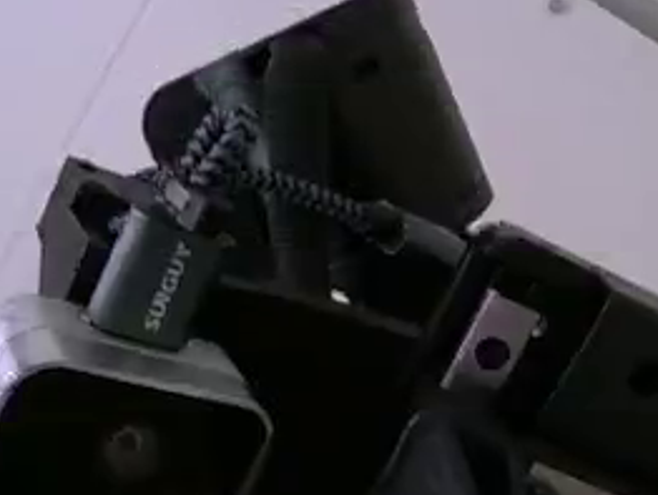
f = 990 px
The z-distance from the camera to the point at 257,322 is 16.5 centimetres.
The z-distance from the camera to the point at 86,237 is 15.7 centimetres.
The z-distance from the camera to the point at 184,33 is 85.7 centimetres.
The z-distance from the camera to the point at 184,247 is 14.8 centimetres.
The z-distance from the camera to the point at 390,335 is 17.2 centimetres.
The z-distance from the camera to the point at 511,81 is 86.7 centimetres.
